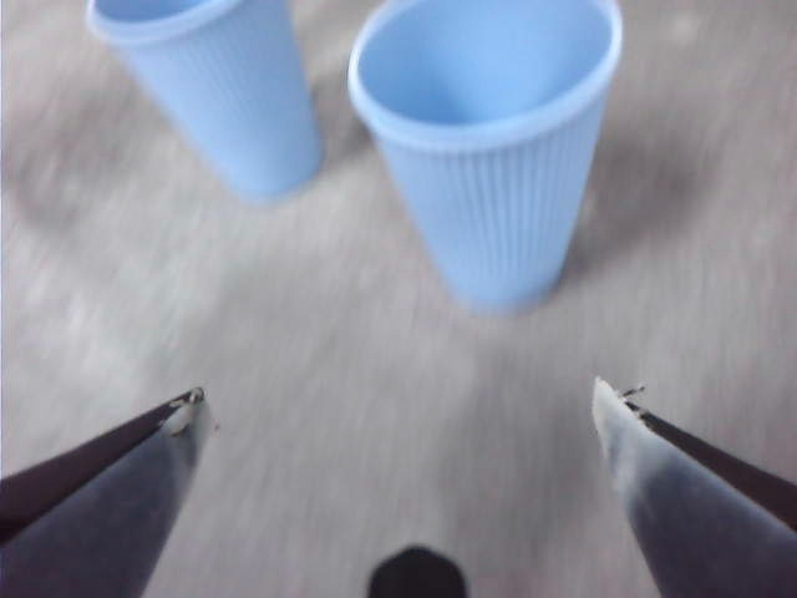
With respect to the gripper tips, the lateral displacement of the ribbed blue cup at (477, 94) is 2.8cm to the right.
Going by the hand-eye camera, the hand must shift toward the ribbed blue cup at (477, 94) up.
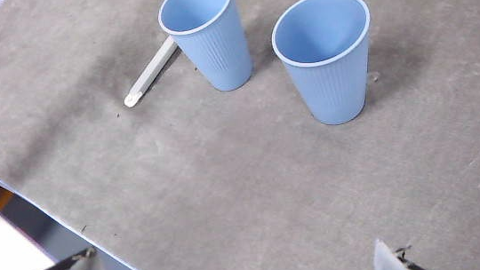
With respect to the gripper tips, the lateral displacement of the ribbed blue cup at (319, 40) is 7.6cm to the right.
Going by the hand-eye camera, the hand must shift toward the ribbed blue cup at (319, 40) up.
